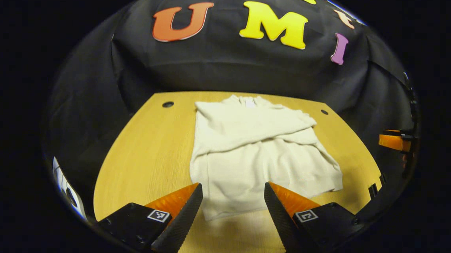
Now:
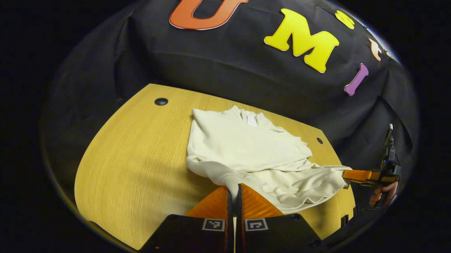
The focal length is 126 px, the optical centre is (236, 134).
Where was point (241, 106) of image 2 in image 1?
[240, 94]
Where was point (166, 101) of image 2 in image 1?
[171, 103]
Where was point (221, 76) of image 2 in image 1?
[215, 73]
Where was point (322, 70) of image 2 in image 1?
[303, 47]
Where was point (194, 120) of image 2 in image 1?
[198, 111]
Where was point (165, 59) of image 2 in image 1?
[162, 70]
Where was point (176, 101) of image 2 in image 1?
[181, 101]
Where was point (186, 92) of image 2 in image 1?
[188, 93]
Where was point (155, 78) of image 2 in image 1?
[158, 87]
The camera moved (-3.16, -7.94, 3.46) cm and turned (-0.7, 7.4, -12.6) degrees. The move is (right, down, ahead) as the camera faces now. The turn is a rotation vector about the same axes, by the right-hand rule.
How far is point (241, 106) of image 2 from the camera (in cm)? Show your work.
In image 1: (240, 94)
Lens distortion: too large to triangulate
Depth by eye: about 56.6 cm
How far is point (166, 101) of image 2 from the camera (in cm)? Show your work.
In image 1: (171, 103)
Lens distortion: too large to triangulate
Depth by eye: about 41.6 cm
